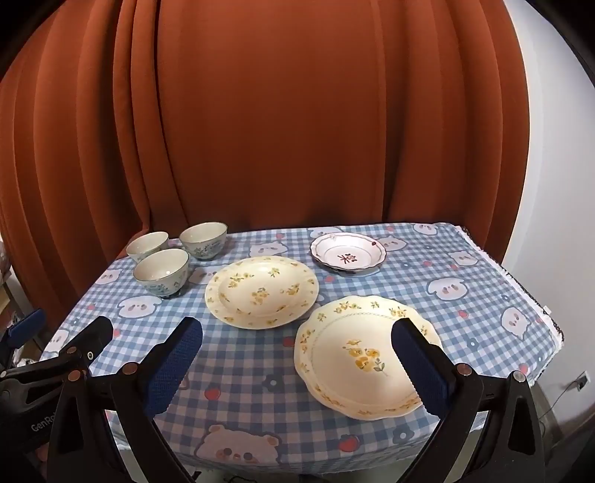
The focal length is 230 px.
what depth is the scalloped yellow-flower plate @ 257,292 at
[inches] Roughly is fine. 17
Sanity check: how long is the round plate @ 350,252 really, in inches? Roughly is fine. 7
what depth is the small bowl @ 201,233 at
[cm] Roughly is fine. 57
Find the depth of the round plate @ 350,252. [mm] 549
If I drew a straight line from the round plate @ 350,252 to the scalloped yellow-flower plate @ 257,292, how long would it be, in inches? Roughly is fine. 10
